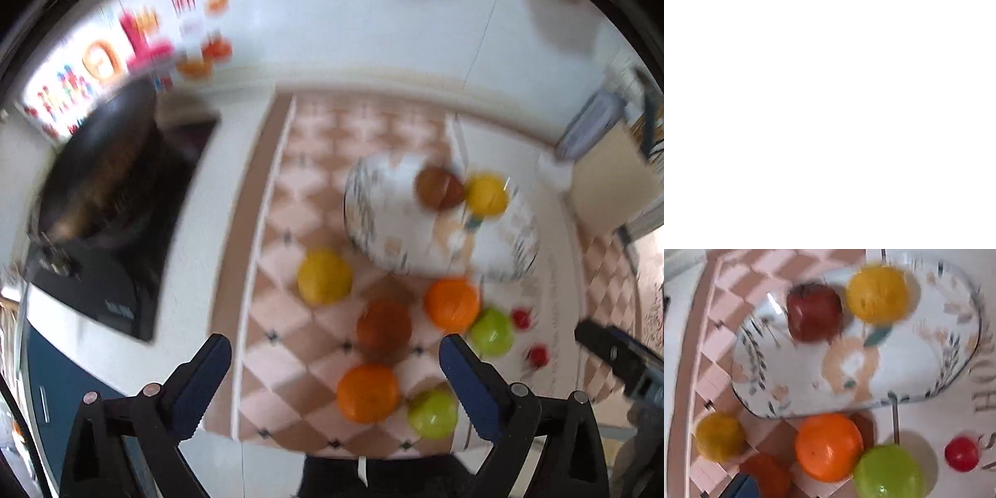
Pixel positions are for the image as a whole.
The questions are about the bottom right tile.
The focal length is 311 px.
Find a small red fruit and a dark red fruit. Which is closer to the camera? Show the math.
Small red fruit: at (962, 454), depth: about 23.8 cm
Dark red fruit: at (814, 313), depth: about 27.8 cm
Compare the depths: 23.8 < 27.8
Closer to the camera: small red fruit
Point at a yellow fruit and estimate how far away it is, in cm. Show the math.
Pixel: (877, 294)
Edge pixels: (847, 282), (911, 308)
Span in the image = sqrt((911 - 847)^2 + (308 - 282)^2) = 69 px
Actual span: about 6.2 cm
Distance from the camera = focal length * actual span / span in the image = 311 * 6.2 / 69 = 27.9 cm
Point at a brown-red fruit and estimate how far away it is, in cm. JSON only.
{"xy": [771, 479], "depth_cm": 26.6}
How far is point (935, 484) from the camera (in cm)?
25.9
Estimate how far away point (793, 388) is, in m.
0.32
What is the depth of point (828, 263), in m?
0.37
